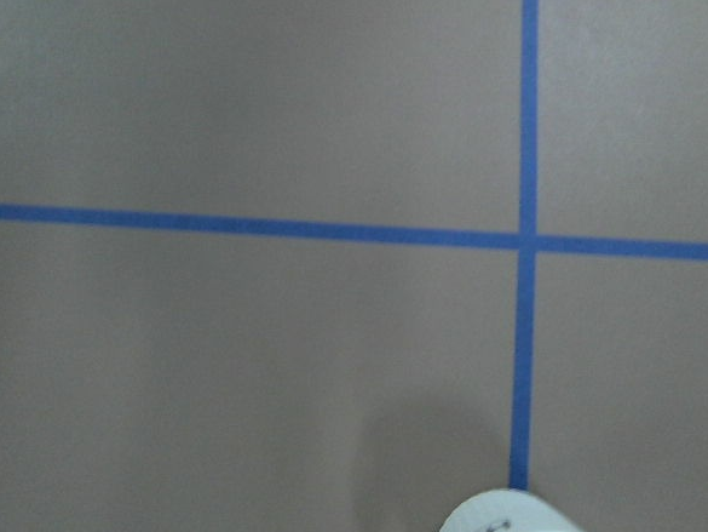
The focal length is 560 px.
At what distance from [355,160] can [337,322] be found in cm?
9.6

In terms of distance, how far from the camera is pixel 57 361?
324mm

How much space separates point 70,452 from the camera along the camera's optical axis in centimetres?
31.5

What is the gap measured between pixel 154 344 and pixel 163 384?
0.92 inches

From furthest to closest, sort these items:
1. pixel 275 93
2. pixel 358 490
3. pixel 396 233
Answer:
1. pixel 275 93
2. pixel 396 233
3. pixel 358 490

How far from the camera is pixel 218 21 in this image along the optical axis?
0.354 meters

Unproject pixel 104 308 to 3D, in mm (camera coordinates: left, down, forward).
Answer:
(145, 25, 328)

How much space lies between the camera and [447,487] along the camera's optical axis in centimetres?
29.6

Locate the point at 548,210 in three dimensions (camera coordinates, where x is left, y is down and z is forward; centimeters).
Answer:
(-11.1, -3.2, 31.7)

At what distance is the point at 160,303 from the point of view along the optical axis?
32.6 cm

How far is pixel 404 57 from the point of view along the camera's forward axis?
1.115 ft

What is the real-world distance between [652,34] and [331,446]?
30.5 centimetres

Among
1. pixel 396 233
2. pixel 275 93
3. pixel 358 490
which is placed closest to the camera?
pixel 358 490

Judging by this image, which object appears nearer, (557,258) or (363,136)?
(557,258)

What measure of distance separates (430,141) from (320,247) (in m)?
0.090

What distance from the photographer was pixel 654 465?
0.290 m

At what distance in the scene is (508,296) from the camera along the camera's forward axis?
1.019 ft

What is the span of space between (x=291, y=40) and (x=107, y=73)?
117 mm

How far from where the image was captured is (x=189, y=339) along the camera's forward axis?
0.321m

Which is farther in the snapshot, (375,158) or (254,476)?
(375,158)

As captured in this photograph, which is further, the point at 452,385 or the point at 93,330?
the point at 93,330

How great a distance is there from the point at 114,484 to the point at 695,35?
422 millimetres

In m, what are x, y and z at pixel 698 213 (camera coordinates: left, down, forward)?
(-0.194, -0.029, 0.310)
